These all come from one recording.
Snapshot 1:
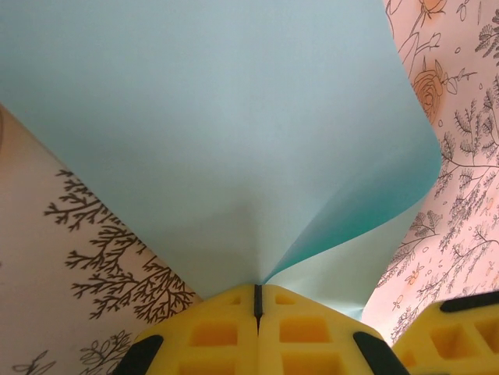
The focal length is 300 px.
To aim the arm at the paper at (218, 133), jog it 0.4 in left and 2.0 in up.
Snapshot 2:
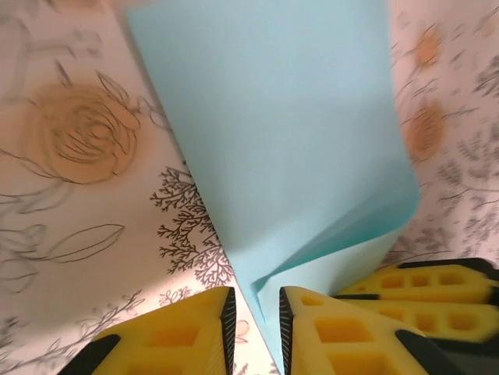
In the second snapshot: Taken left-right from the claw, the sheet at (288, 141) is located 0.5 in right.
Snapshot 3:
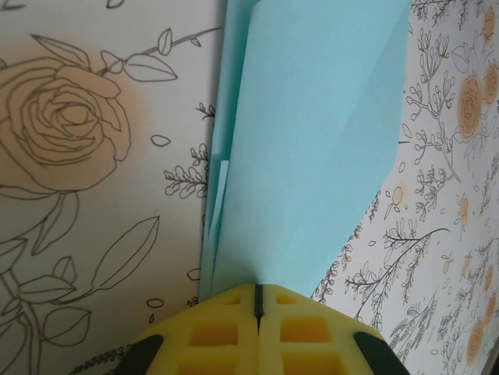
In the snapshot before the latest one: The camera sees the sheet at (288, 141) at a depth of 4.4 in.
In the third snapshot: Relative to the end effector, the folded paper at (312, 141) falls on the right.
